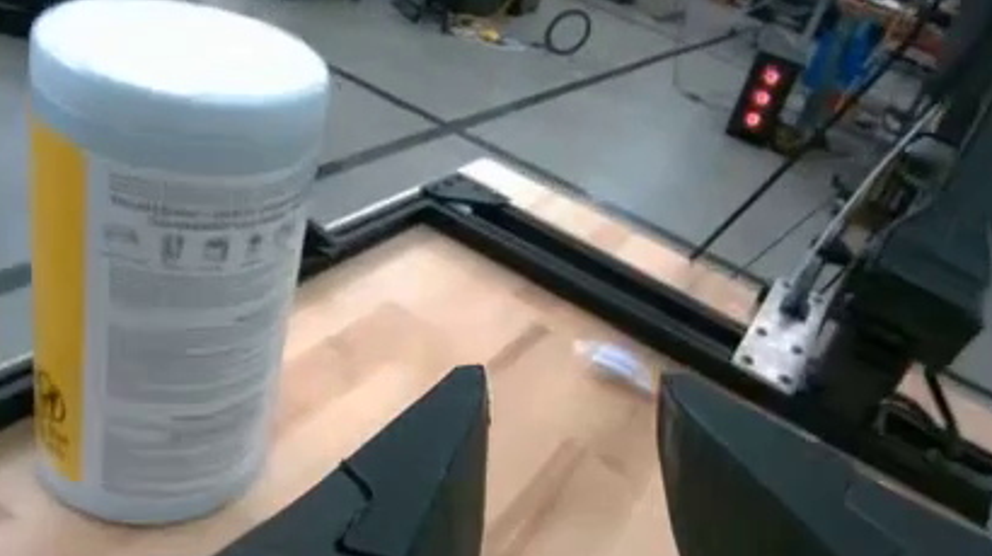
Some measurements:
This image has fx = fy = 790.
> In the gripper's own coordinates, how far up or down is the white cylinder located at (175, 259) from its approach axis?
Down: 1.6 in
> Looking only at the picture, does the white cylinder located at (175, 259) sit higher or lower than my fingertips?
Higher
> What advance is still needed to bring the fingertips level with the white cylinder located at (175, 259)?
Approx. 6.7 in
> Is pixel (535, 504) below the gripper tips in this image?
Yes
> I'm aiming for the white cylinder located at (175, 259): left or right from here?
Left
